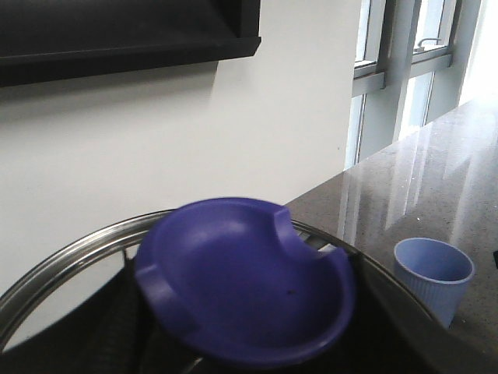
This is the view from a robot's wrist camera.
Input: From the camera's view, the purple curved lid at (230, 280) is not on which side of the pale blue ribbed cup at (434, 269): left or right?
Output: Right.
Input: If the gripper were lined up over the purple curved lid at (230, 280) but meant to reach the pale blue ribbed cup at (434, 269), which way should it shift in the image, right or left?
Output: Right.
